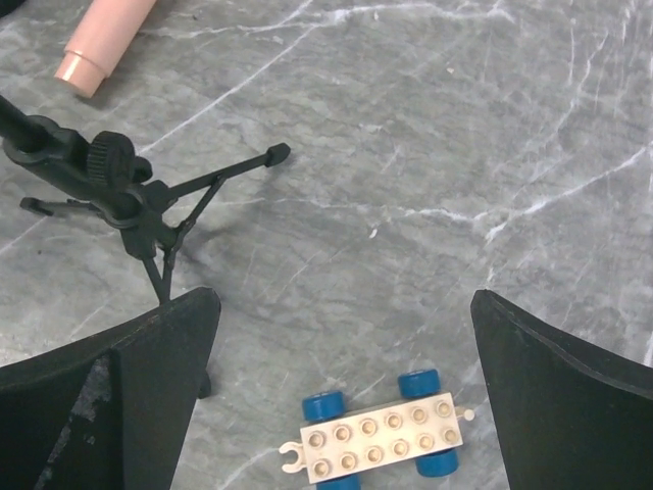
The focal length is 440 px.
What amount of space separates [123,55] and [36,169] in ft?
0.747

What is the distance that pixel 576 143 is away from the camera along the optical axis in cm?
34.3

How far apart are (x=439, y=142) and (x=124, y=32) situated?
0.247 meters

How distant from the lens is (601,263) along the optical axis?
0.321m

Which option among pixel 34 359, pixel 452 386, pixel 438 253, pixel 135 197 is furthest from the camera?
pixel 438 253

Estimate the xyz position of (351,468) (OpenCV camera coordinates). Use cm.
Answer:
(1.5, 13.1, 25.9)

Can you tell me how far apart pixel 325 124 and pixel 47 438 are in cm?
29.8

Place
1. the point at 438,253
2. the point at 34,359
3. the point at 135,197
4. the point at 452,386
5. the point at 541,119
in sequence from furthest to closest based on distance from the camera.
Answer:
the point at 541,119 > the point at 438,253 > the point at 452,386 > the point at 135,197 > the point at 34,359

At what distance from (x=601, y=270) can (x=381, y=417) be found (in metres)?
0.202

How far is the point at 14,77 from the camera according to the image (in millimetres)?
343

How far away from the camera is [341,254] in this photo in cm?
31.8

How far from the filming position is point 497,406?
120mm

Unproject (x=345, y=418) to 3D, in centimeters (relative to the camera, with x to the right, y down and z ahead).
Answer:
(1.2, 10.5, 26.8)

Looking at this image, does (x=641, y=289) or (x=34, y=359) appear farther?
(x=641, y=289)

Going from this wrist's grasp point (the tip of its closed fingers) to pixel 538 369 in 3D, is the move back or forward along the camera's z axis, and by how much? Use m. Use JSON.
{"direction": "back", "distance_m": 0.058}

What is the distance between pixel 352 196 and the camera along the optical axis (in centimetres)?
32.8

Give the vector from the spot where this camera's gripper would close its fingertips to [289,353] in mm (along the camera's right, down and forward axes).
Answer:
(-30, 55, 153)

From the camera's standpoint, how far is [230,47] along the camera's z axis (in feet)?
1.159

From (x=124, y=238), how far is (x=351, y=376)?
0.165m

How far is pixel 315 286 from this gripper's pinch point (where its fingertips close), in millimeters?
164

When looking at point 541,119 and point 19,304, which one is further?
point 541,119

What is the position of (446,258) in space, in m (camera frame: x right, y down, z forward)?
(0.088, 0.010, 0.319)

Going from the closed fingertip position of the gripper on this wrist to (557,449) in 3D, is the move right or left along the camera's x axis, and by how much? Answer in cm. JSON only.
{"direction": "right", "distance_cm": 3.9}

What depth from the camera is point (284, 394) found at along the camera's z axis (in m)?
0.297

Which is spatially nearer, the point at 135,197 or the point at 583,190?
the point at 135,197

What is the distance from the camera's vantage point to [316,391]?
0.976 feet

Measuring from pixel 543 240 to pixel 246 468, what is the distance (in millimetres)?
263
